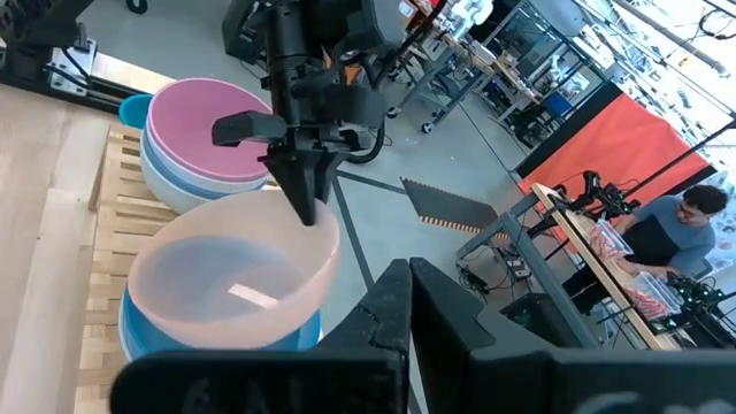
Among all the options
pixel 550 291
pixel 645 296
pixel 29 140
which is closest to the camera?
pixel 29 140

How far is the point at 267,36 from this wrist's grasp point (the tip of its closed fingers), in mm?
315

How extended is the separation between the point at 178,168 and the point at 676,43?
5.390m

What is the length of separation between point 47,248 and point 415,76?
4111mm

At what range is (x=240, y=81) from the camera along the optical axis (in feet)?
8.654

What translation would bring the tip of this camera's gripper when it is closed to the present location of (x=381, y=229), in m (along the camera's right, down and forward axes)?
(0.069, 0.118, 2.446)

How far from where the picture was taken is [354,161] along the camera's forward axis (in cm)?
289.3

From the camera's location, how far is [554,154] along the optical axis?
4.856 meters

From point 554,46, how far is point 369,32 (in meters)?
5.725

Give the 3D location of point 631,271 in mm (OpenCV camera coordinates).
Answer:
(1603, 382, 2252)

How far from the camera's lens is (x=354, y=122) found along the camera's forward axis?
0.331 metres

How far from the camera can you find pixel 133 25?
2293 millimetres

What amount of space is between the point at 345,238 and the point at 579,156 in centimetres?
369.8

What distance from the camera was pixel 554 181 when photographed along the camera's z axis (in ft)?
15.748

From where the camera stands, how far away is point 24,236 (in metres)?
0.497

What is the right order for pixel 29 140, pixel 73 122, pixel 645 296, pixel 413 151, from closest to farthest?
pixel 29 140 → pixel 73 122 → pixel 645 296 → pixel 413 151

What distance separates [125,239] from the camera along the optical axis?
405mm

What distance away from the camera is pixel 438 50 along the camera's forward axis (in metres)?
3.510

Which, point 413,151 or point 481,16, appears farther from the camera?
point 413,151

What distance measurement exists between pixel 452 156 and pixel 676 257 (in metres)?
2.443

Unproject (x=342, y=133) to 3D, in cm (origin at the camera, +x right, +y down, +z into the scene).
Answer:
(-2.8, -7.7, 38.0)

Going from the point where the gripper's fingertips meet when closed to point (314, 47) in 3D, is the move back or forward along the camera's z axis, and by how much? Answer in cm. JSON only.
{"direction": "forward", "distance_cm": 23.1}

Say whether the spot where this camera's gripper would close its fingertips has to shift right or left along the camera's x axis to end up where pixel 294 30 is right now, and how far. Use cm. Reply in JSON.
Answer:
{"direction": "left", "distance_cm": 7.8}

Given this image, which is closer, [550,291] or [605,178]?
[550,291]

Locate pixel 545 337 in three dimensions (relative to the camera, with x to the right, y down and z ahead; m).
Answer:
(1.022, 0.743, 2.145)

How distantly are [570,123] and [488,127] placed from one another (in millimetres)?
1366

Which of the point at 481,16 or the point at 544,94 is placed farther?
the point at 544,94
